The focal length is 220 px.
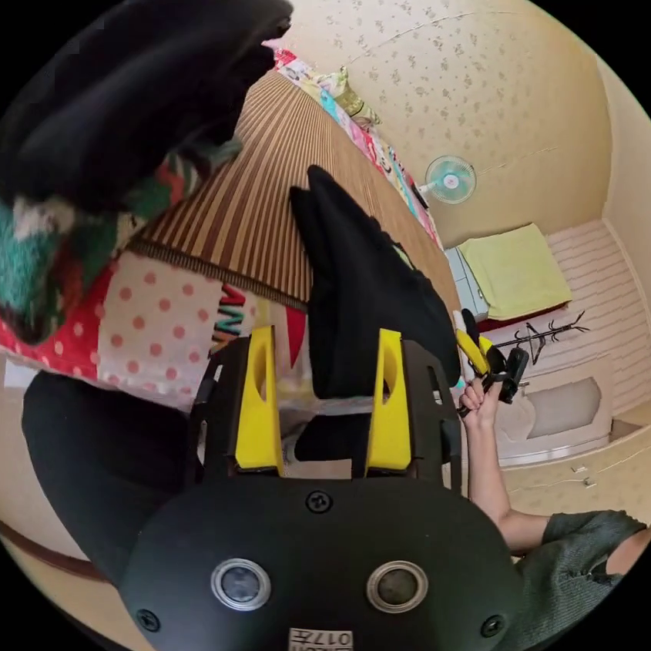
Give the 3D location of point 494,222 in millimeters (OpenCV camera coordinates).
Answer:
(1814, -1135, 1788)

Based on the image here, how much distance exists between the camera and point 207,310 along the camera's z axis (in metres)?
0.168

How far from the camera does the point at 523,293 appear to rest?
64.48 inches

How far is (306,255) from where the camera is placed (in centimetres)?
26.7

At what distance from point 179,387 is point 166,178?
16.8 centimetres

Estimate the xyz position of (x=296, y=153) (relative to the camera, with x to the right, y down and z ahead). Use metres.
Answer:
(-0.053, -0.316, 0.329)

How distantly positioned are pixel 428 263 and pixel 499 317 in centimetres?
152.9

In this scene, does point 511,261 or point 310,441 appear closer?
point 310,441

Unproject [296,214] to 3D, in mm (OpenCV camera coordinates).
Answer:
(-38, -146, 267)

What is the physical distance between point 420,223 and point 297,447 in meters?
1.267

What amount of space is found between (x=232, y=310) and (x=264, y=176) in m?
0.198

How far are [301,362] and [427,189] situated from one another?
1.810 m

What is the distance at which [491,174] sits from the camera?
131.7 centimetres

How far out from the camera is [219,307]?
17.6cm

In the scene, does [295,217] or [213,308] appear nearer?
[213,308]

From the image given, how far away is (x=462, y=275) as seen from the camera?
2045 mm

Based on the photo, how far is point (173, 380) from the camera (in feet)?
0.458

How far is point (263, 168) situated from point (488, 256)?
8.207 ft

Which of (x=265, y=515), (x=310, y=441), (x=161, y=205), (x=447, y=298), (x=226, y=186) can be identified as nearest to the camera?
(x=265, y=515)

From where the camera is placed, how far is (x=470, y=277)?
197.9 cm

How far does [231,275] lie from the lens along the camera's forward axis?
0.188 m

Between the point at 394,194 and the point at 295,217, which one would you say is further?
the point at 394,194

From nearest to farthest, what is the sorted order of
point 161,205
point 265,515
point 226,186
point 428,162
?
1. point 265,515
2. point 161,205
3. point 226,186
4. point 428,162
